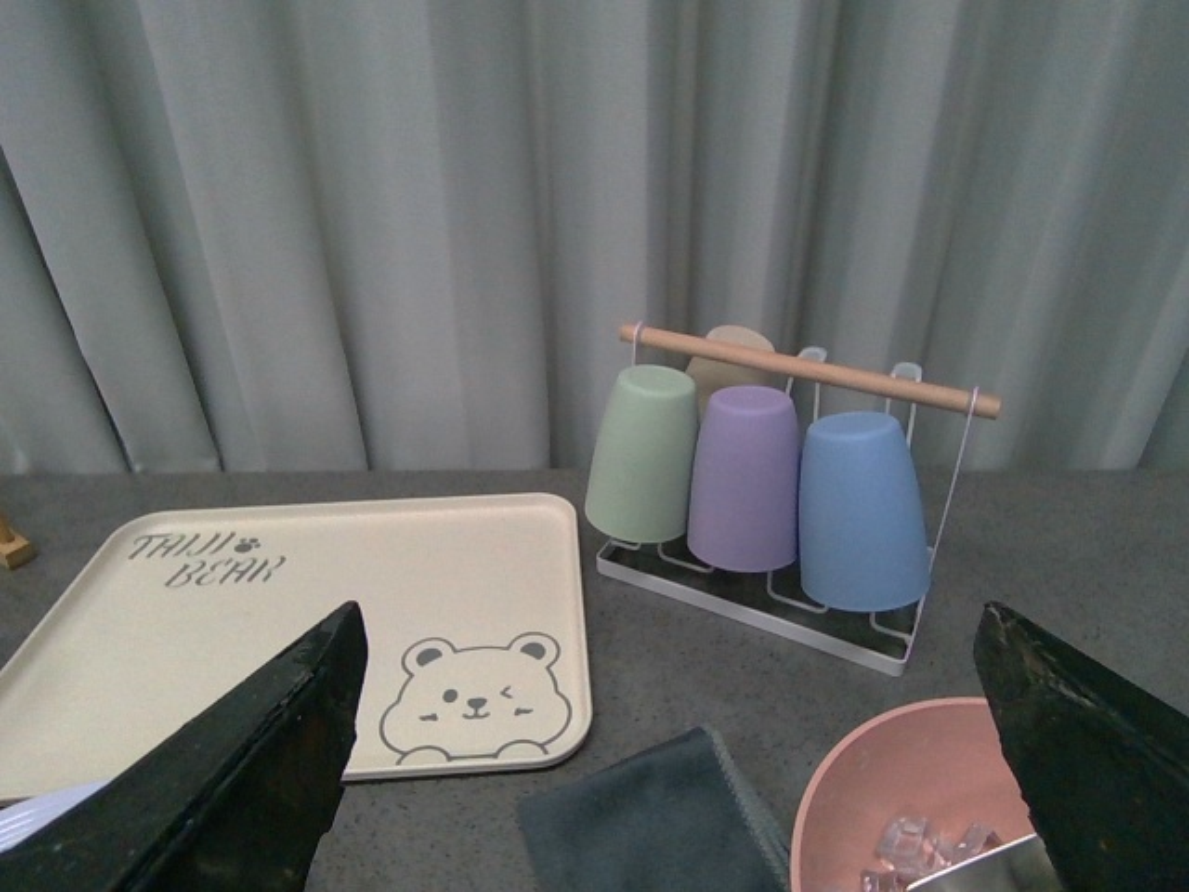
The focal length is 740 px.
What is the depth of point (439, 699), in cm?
45.5
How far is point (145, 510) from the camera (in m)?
0.65
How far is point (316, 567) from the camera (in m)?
0.57
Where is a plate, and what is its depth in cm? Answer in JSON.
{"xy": [465, 584], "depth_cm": 55.2}
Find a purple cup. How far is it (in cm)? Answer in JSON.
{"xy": [749, 437], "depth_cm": 44.5}
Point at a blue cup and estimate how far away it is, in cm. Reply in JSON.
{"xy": [864, 547], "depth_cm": 42.4}
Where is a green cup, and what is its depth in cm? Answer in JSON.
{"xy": [641, 465], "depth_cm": 48.2}
